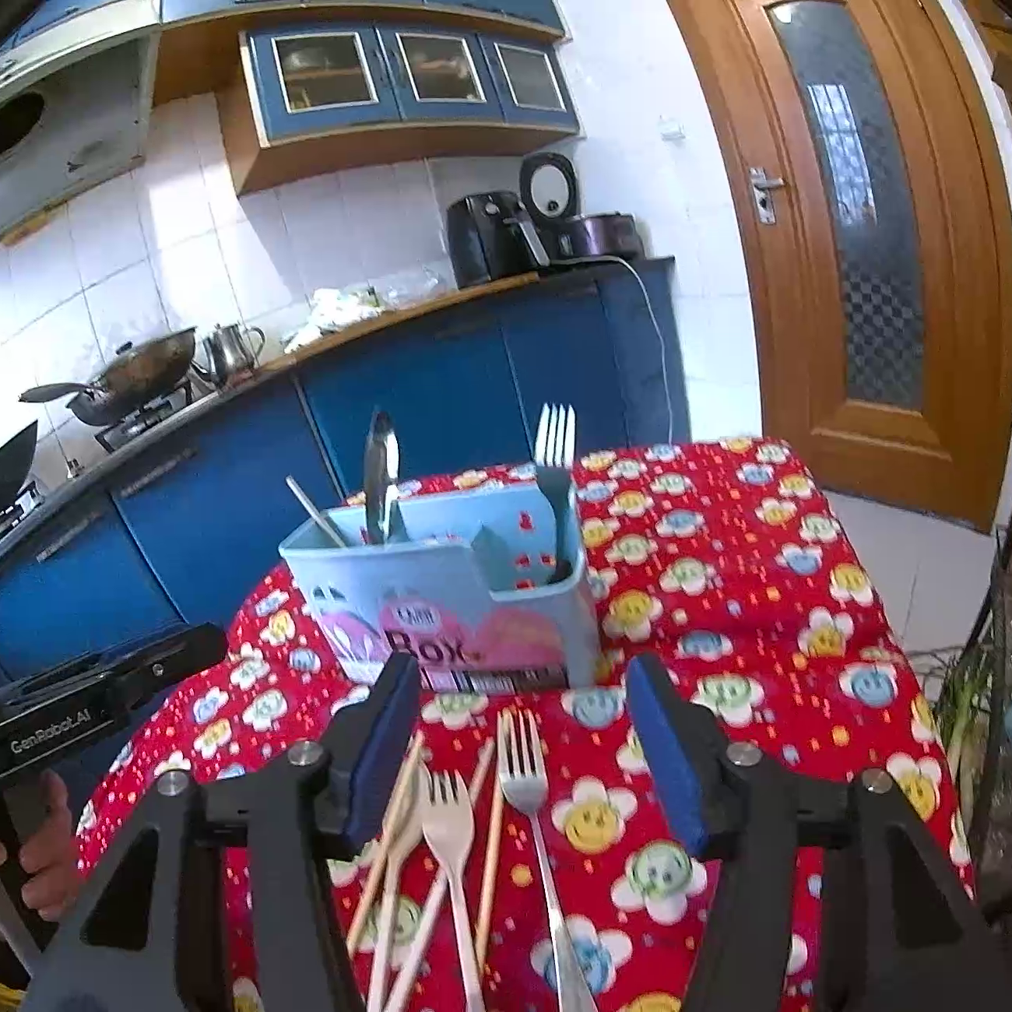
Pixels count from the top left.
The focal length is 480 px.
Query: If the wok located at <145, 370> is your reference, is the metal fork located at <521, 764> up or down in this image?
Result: down
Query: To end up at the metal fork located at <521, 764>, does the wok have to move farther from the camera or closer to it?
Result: closer
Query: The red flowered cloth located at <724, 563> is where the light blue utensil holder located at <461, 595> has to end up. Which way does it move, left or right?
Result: right
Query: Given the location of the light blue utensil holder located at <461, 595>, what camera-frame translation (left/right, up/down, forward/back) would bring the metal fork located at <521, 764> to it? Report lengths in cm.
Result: left: 3.2 cm; up: 8.8 cm; forward: 2.2 cm
